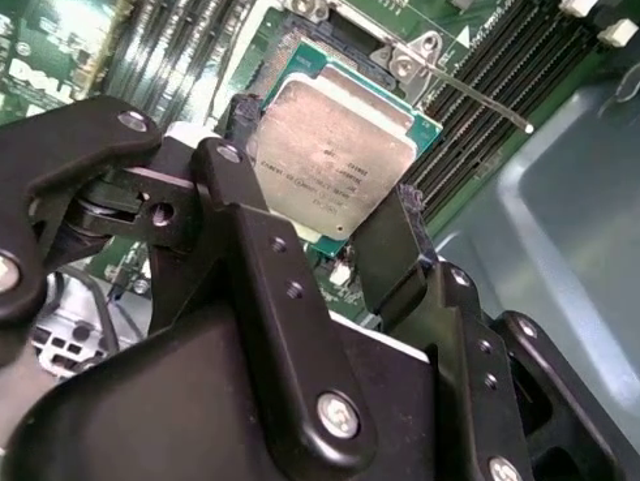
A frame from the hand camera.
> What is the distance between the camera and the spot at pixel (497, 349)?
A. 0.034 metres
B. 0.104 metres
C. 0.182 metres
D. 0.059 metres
B
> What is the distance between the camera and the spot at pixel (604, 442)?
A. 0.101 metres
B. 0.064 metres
A
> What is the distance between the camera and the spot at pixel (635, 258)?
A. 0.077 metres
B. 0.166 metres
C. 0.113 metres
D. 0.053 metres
B
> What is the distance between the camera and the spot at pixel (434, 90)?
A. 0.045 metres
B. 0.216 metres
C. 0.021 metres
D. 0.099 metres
B
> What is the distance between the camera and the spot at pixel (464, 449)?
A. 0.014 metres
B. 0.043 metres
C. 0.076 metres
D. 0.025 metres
C
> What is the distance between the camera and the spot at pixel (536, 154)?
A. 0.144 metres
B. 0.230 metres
B
